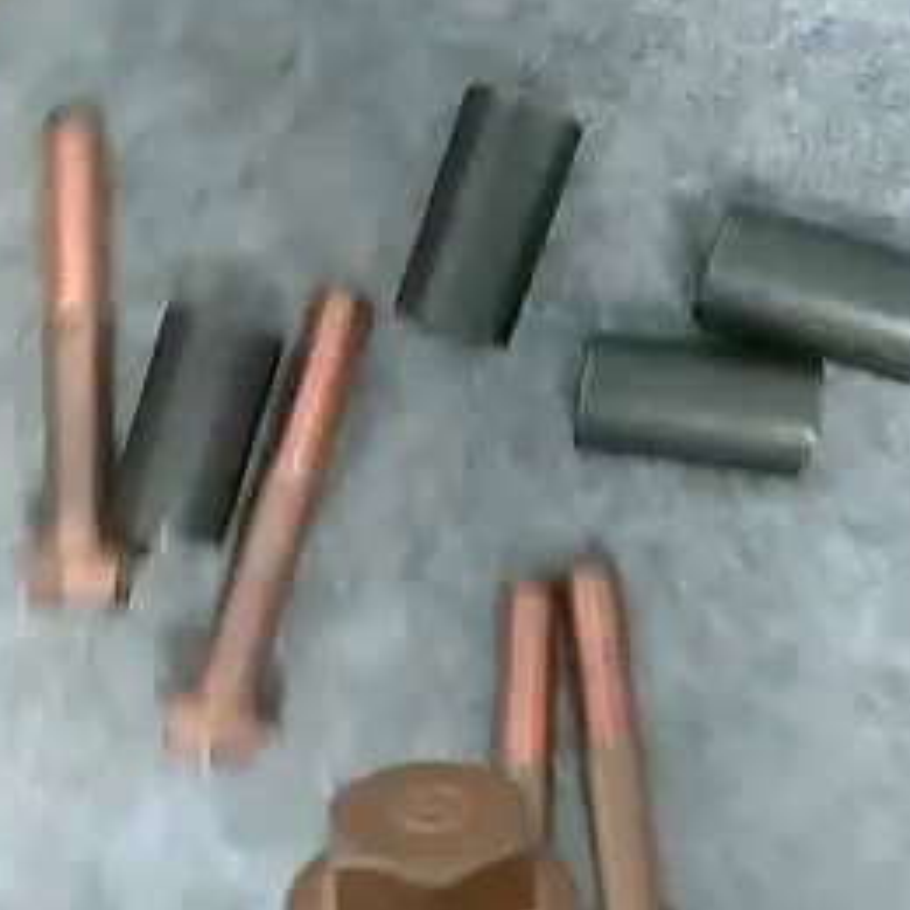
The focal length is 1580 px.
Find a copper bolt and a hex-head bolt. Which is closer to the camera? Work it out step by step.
Copper bolt: at (218, 726), depth: about 23.6 cm
Hex-head bolt: at (435, 901), depth: about 11.6 cm
Comparison: 11.6 < 23.6
Closer to the camera: hex-head bolt
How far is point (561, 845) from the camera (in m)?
0.252
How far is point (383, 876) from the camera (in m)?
0.117
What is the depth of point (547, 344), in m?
0.241
